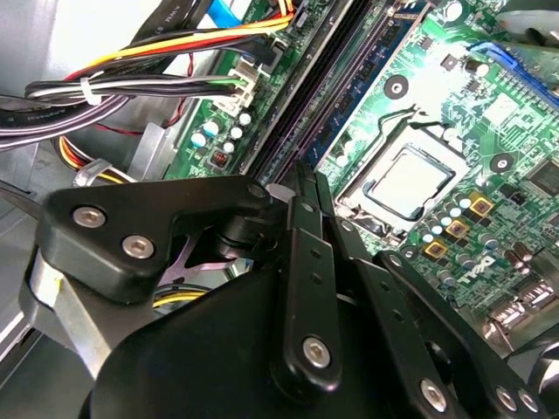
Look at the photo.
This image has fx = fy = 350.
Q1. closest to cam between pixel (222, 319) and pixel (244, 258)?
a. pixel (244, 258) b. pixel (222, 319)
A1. b

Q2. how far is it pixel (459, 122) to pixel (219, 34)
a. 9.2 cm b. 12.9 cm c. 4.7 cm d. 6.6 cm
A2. b

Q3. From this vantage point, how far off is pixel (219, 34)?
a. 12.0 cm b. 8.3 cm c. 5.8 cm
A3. a

